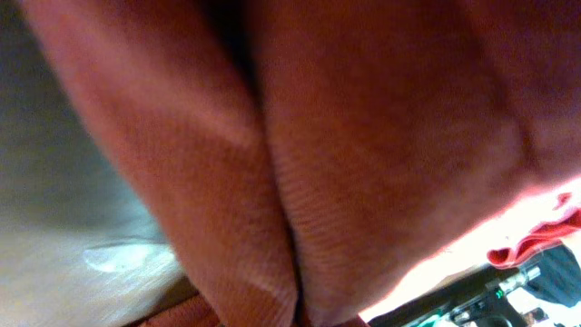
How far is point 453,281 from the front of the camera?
414mm

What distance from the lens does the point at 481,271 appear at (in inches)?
17.91

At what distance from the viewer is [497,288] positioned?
1.498 ft

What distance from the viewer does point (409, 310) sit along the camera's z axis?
1.200 ft
